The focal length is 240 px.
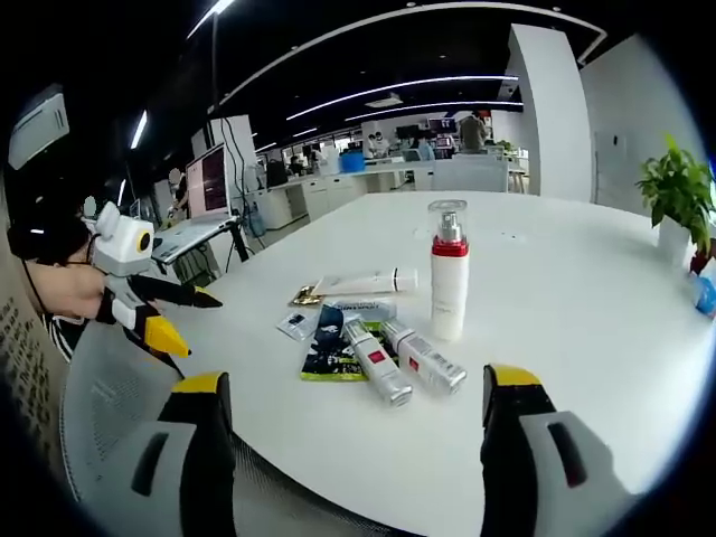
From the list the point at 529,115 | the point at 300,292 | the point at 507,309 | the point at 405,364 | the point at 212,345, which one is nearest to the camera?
the point at 405,364

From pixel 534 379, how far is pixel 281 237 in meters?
3.462

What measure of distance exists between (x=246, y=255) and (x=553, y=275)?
3.117 feet

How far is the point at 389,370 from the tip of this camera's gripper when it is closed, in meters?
0.101

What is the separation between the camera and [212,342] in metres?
0.339

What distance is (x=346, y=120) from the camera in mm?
5035

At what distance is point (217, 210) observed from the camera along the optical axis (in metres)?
0.640

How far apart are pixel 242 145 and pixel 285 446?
5.057 meters

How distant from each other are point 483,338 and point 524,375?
206 mm

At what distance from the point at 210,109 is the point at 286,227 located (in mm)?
3430

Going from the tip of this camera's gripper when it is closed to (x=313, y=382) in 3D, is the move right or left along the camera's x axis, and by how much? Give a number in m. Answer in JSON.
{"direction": "left", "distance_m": 0.061}

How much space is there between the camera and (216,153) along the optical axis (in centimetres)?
57.3

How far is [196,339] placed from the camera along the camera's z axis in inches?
13.83

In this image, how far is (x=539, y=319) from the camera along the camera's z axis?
0.820 feet

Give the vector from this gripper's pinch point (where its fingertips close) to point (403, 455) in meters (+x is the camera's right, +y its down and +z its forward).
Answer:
(0.030, 0.110, 0.027)

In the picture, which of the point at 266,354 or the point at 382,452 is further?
the point at 266,354

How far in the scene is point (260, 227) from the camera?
12.134 ft

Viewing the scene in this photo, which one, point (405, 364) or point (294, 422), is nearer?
point (294, 422)

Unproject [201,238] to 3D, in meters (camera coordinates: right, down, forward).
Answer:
(-0.423, -0.079, 0.545)

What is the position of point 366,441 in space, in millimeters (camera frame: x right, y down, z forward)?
(9, 161, 175)

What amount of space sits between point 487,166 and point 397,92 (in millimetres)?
4844

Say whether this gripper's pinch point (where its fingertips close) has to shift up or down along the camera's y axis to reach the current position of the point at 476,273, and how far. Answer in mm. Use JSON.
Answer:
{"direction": "up", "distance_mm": 45}

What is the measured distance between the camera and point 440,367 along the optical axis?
205 millimetres

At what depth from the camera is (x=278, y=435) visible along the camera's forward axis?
188 mm

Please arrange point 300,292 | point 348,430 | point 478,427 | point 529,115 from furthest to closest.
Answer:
1. point 529,115
2. point 300,292
3. point 348,430
4. point 478,427

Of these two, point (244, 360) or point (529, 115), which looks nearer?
point (244, 360)

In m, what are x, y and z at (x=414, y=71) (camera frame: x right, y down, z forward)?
(1.084, -3.660, 3.143)
